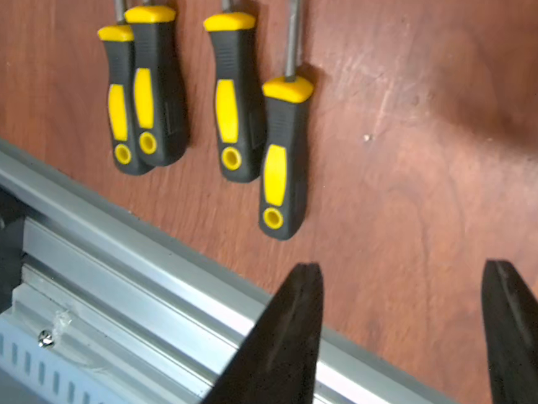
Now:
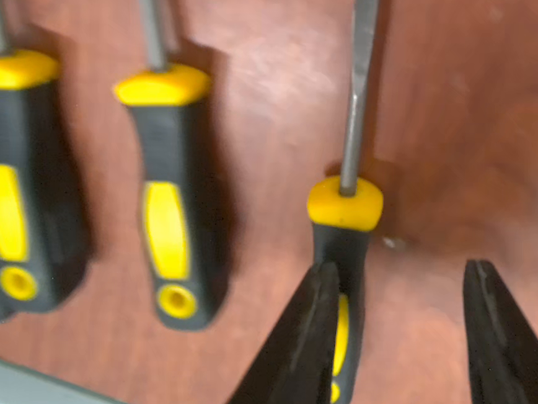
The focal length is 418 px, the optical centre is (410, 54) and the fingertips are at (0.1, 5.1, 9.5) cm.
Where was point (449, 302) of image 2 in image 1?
[408, 188]
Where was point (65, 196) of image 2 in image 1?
[176, 93]
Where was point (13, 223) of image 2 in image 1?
[148, 104]
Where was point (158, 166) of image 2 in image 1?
[225, 70]
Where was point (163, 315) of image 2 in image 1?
[225, 170]
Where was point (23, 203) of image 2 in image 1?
[153, 92]
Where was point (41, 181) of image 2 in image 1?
[164, 81]
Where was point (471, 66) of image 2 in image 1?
[411, 10]
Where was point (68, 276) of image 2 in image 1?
[174, 144]
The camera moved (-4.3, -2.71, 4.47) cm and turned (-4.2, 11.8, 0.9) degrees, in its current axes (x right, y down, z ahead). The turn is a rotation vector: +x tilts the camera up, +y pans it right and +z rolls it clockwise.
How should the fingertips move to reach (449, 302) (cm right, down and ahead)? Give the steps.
Same point in image 1: (408, 188)
Lens distortion: small
With the camera's turn undone = (408, 188) rotated by (4.2, -11.8, -0.9) degrees = (323, 158)
Parallax in y = 158 - 302 = -144 px
Pixels from centre = 158 - 54 = 104 px
Depth = (focal length * move down - pixels from centre * move ahead) / parallax = (418 * (-2.71) - 104 * 4.47) / (-144) = (-1132.78 - 464.88) / (-144) = -1597.66 / (-144) = 11.1 cm
Right of the camera ~ 1.0 cm
Down from the camera ~ 6.2 cm
From the fingertips = (right, down, depth) - fingertips = (1.0, 6.2, 11.1) - (0.1, 5.1, 9.5) = (0.9, 1.1, 1.6) cm
Between the fingers? maybe
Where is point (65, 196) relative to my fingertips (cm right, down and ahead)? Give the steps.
Same point in image 1: (176, 93)
Lens distortion: small
With the camera's turn undone = (176, 93) rotated by (4.2, -11.8, -0.9) degrees = (48, 71)
Parallax in y = 71 - 196 = -125 px
Pixels from centre = 71 - 54 = 17 px
Depth = (focal length * move down - pixels from centre * move ahead) / parallax = (418 * (-2.71) - 17 * 4.47) / (-125) = (-1132.78 - 75.99) / (-125) = -1208.77 / (-125) = 9.7 cm
Right of the camera ~ -8.0 cm
Down from the camera ~ 3.1 cm
From the fingertips = (right, down, depth) - fingertips = (-8.0, 3.1, 9.7) - (0.1, 5.1, 9.5) = (-8.1, -2.0, 0.2) cm
Between the fingers? no
